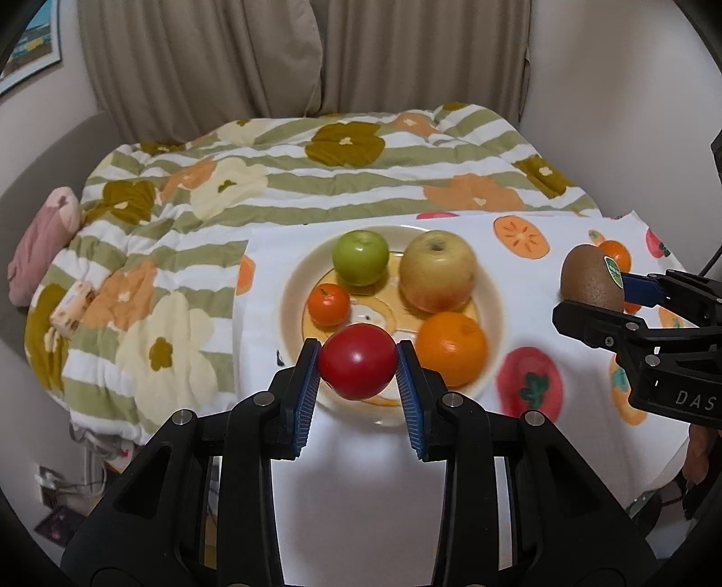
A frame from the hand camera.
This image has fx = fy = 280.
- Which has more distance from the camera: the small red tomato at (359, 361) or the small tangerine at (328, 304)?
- the small tangerine
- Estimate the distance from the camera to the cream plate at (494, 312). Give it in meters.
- about 0.223 meters
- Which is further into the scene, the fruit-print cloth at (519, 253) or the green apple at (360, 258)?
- the fruit-print cloth
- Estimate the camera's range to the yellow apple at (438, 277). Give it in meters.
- about 0.209 meters
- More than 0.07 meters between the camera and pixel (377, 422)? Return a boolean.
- true
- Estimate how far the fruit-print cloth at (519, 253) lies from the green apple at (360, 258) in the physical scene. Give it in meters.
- about 0.208 meters
